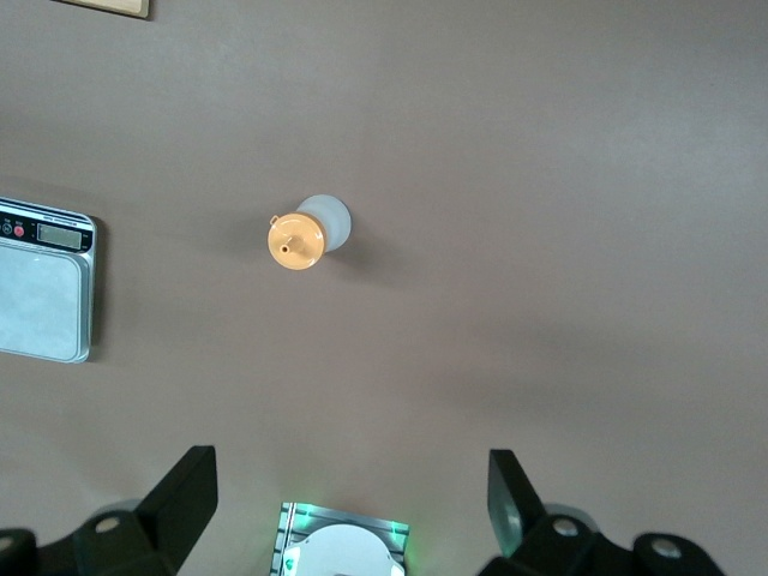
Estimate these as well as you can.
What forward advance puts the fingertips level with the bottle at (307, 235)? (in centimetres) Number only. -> 27.6
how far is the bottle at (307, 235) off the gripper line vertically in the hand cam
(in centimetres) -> up 7.8
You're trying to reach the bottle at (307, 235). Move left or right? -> left
